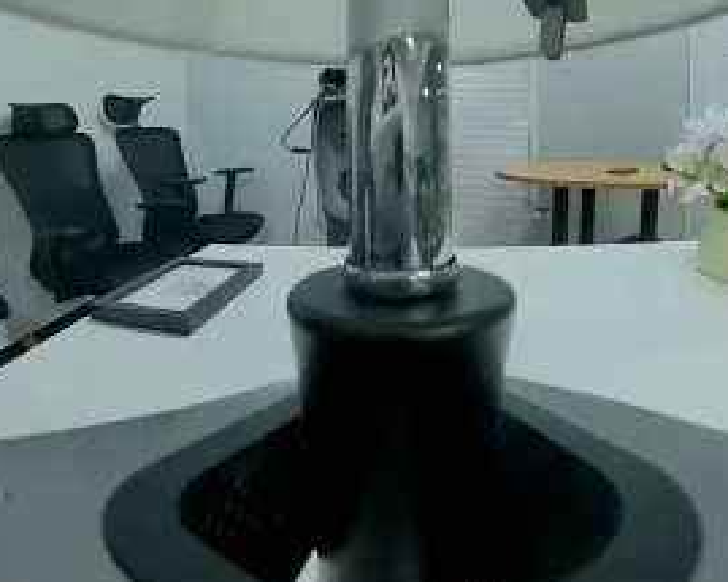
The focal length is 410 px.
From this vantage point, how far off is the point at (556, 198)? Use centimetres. The depth is 154.6 centimetres.
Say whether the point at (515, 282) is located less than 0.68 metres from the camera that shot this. Yes
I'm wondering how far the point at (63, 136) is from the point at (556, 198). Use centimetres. Around 217.9 centimetres, point to point.
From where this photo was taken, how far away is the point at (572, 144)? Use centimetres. It's roughly 205.5 centimetres from the lens.
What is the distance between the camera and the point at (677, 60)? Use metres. The point at (677, 60) sits about 1.752 metres away.
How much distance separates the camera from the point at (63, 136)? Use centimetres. 155.8 centimetres from the camera.
